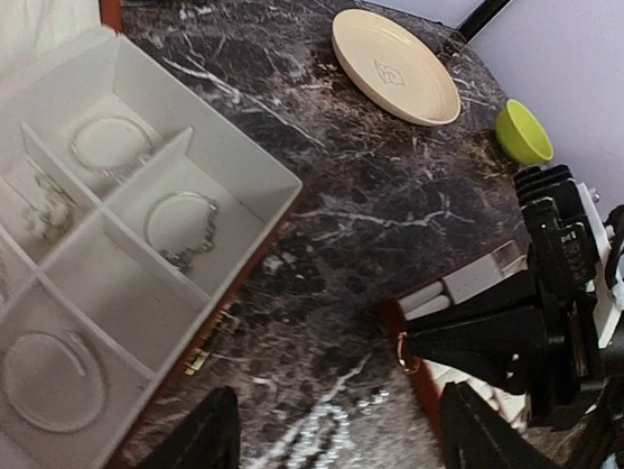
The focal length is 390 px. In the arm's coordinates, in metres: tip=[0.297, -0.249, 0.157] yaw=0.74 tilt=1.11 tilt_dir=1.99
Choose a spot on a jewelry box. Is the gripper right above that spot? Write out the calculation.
Jewelry box: pixel (133, 208)
Going straight down, the gripper lands at: (212, 414)
Offset right in the image ≈ -0.071 m
Offset up in the image ≈ 0.119 m
Image right, in the arm's axes = (cos(yaw), sin(yaw)) = (cos(0.74), sin(0.74)) = (0.738, 0.674)
Image up, in the arm's axes = (-sin(yaw), cos(yaw)) = (-0.674, 0.738)
Move = offset right × image right + offset up × image up = -0.071 × (0.738, 0.674) + 0.119 × (-0.674, 0.738) = (-0.133, 0.040) m
Goal = tip + move = (0.297, -0.249) + (-0.133, 0.040) = (0.164, -0.209) m
Distance to move = √((-0.133)² + 0.040²) = 0.139 m
Lined up (within 0.02 m)? 0.139 ≥ 0.02, so no
